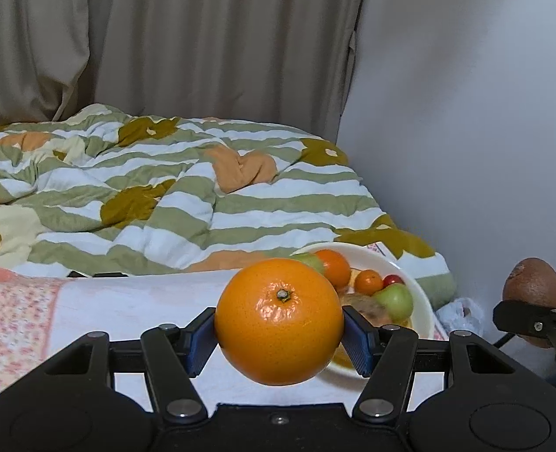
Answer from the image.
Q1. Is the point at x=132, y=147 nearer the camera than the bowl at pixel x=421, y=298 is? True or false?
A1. False.

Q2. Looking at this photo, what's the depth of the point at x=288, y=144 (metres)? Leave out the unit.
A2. 1.135

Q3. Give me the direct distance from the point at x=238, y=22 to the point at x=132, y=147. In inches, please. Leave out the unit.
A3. 26.5

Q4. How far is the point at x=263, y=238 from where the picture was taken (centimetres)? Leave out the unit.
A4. 72.9

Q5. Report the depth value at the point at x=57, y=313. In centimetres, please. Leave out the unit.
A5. 30.1

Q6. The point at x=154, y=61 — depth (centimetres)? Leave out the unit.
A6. 117.4

